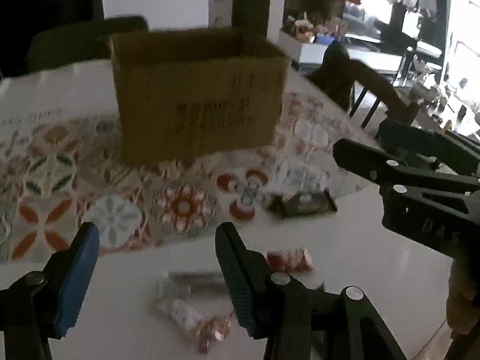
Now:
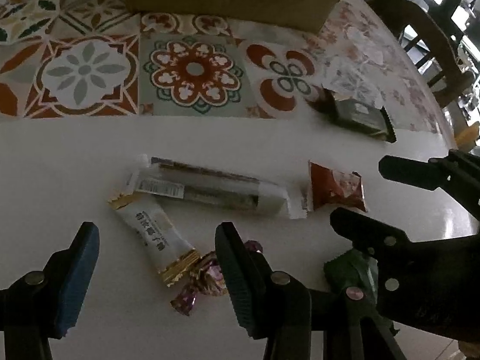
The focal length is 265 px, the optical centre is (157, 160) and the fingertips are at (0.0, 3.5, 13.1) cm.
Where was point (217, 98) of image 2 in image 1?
[201, 225]
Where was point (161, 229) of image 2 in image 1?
[183, 310]
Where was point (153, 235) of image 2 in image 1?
[178, 314]
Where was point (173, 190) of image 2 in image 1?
[185, 289]
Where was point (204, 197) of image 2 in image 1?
[205, 289]
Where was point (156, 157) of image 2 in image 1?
[171, 271]
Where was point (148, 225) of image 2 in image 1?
[175, 310]
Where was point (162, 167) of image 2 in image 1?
[176, 277]
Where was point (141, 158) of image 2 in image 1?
[162, 274]
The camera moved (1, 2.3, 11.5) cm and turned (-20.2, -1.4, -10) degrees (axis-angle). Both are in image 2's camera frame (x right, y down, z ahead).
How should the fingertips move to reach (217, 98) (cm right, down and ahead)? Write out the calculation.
Match in image 1: (201, 225)
Lens distortion: too large to triangulate
Depth ~ 19.1 cm
Right of the camera ~ 4.5 cm
Down from the camera ~ -4.6 cm
Offset = (right, down, depth) - fingertips = (4.5, -4.6, 19.1) - (0.0, 3.5, 13.1) = (4.5, -8.1, 6.0) cm
Would closing now pinch that exact spot? no
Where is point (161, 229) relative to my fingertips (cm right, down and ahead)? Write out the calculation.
Match in image 1: (183, 310)
Lens distortion: too large to triangulate
Depth ~ 13.9 cm
Right of the camera = (x - centre x) * depth / focal length = (161 - 157) * 13.9 / 265 = 0.2 cm
Down from the camera = (y - centre y) * depth / focal length = (229 - 160) * 13.9 / 265 = 3.6 cm
Offset = (right, down, depth) - fingertips = (0.2, 3.6, 13.9) - (0.0, 3.5, 13.1) = (0.2, 0.1, 0.8) cm
Would closing now pinch that exact spot? maybe
